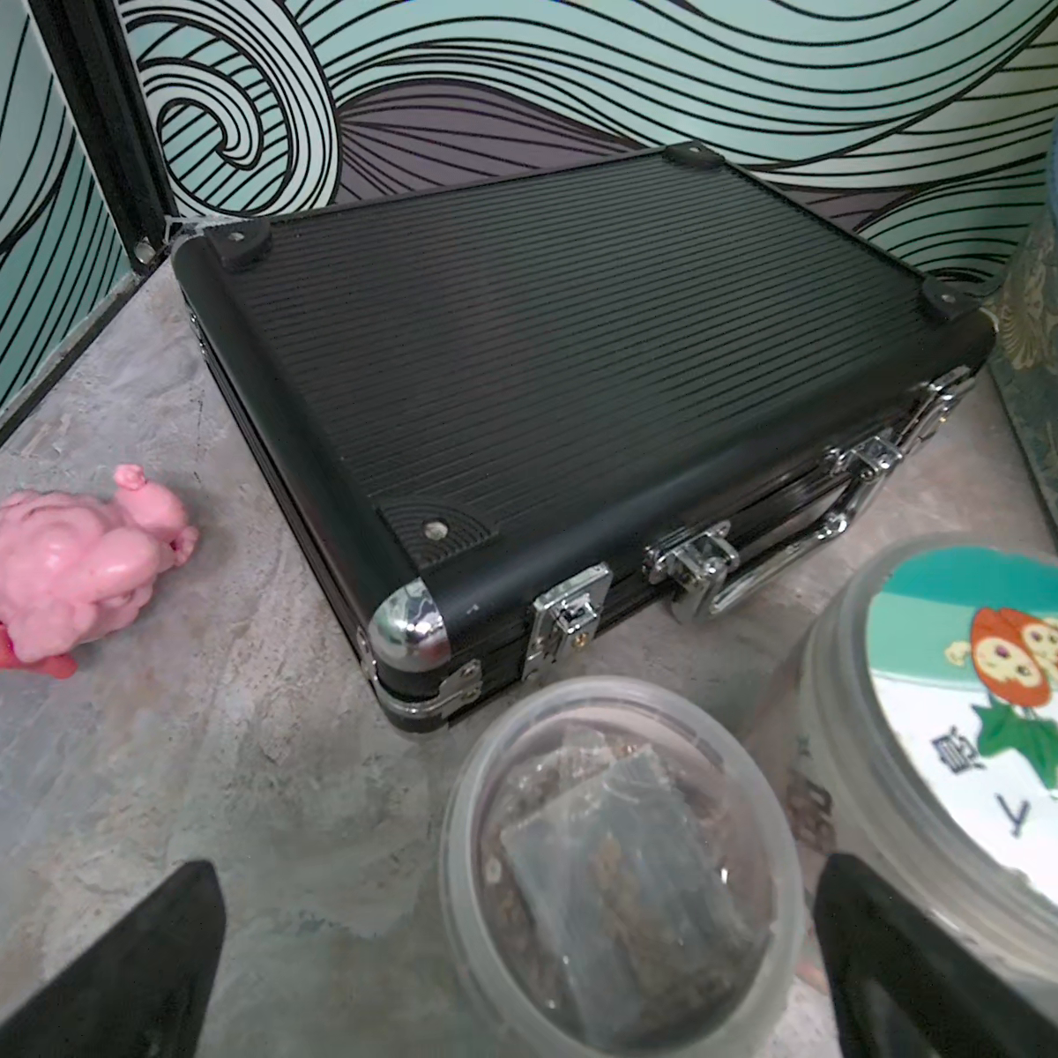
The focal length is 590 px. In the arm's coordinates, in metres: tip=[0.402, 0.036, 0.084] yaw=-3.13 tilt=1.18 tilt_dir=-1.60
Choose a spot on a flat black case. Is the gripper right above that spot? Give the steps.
Flat black case: pixel (554, 395)
Going straight down, the gripper lands at: (512, 895)
Gap right in the image ≈ 0.014 m
Gap up in the image ≈ 0.134 m
Image right, in the arm's axes = (cos(yaw), sin(yaw)) = (cos(-3.13), sin(-3.13)) = (-1.000, -0.012)
Image up, in the arm's axes = (-sin(yaw), cos(yaw)) = (0.012, -1.000)
Move = gap right × image right + gap up × image up = 0.014 × (-1.000, -0.012) + 0.134 × (0.012, -1.000) = (-0.012, -0.134) m
New position = tip + move = (0.402, 0.036) + (-0.012, -0.134) = (0.390, -0.098) m
Length of the move = √((-0.012)² + (-0.134)²) = 0.135 m
Lined up (within 0.02 m)? 0.135 ≥ 0.02, so no
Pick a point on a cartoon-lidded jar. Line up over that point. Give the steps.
Cartoon-lidded jar: pixel (1056, 761)
Going straight down, the gripper lands at: (512, 895)
Gap right in the image ≈ 0.094 m
Gap up in the image ≈ 0.015 m
Image right, in the arm's axes = (cos(yaw), sin(yaw)) = (cos(-3.13), sin(-3.13)) = (-1.000, -0.012)
Image up, in the arm's axes = (-sin(yaw), cos(yaw)) = (0.012, -1.000)
Move = gap right × image right + gap up × image up = 0.094 × (-1.000, -0.012) + 0.015 × (0.012, -1.000) = (-0.094, -0.016) m
New position = tip + move = (0.402, 0.036) + (-0.094, -0.016) = (0.308, 0.020) m
Length of the move = √((-0.094)² + (-0.016)²) = 0.095 m
Lined up before moving (within 0.02 m)? 0.095 ≥ 0.02, so no
